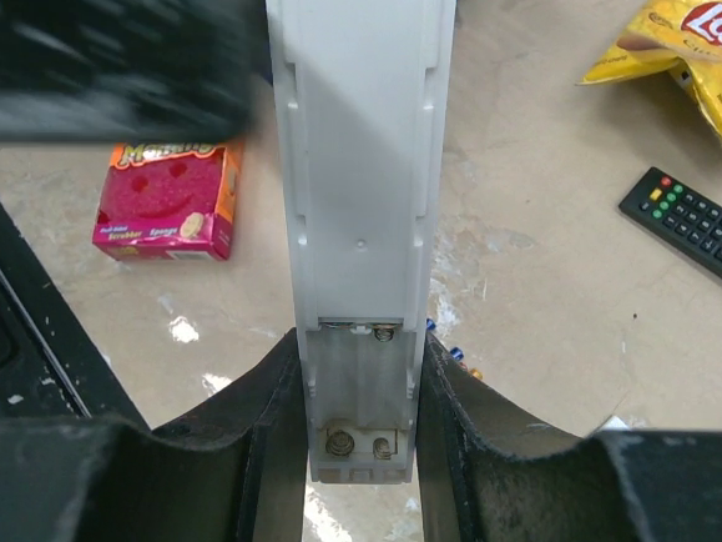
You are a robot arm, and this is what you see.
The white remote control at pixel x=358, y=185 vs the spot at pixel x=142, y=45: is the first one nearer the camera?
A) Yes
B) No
B)
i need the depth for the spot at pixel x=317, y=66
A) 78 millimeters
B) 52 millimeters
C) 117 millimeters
A)
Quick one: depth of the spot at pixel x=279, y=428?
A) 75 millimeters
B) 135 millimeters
A)
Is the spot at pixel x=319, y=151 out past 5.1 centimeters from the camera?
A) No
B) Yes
B)
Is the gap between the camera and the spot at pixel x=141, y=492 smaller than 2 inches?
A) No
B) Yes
B)
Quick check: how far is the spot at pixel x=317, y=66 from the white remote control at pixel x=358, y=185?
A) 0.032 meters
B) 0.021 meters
B)
